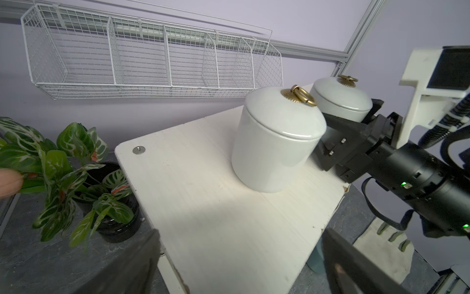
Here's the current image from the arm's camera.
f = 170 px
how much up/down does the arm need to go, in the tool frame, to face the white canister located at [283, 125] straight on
Up 4.4 cm.
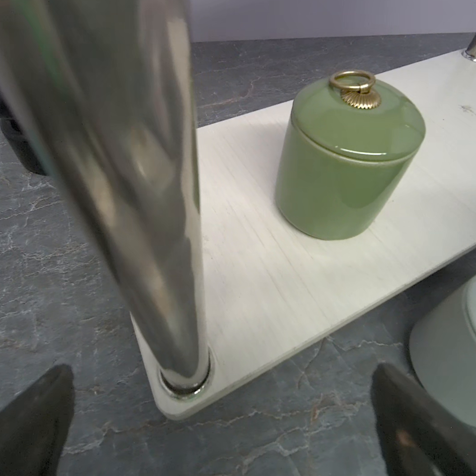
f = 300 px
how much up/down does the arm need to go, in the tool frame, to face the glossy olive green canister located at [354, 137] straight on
Up 4.8 cm.
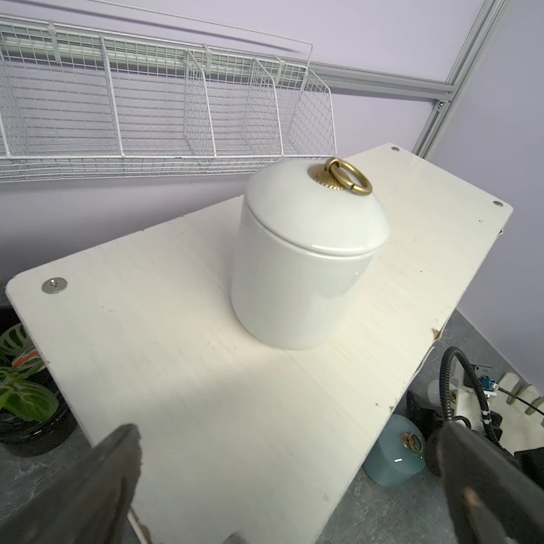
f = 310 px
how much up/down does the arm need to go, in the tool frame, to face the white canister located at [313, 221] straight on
Up 4.5 cm.
